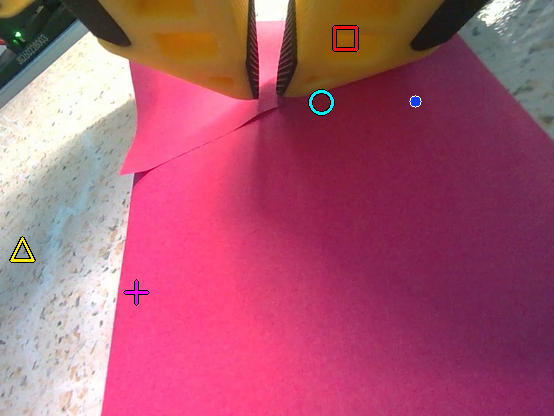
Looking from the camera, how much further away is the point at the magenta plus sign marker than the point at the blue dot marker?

Approximately 2.1cm.

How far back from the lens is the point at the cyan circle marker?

Approximately 8.2cm.

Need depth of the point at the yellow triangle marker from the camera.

Approximately 14.1cm.

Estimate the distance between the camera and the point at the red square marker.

Approximately 6.5cm.

